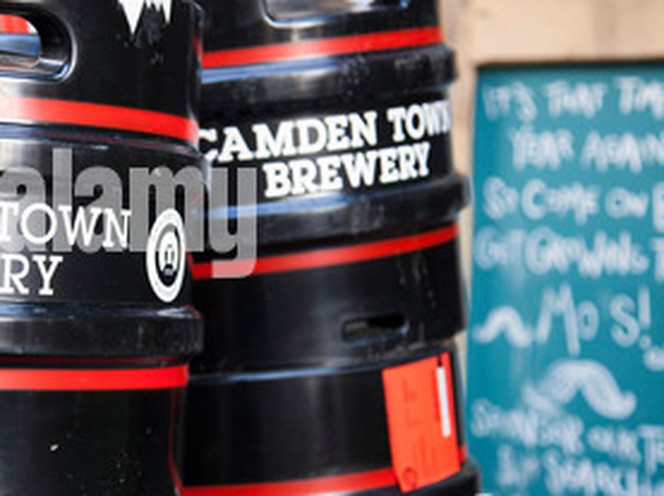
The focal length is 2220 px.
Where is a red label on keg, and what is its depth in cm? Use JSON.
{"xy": [420, 422], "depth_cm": 182.8}
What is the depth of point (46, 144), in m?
1.47
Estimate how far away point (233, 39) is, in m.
1.77
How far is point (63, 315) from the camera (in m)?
1.48
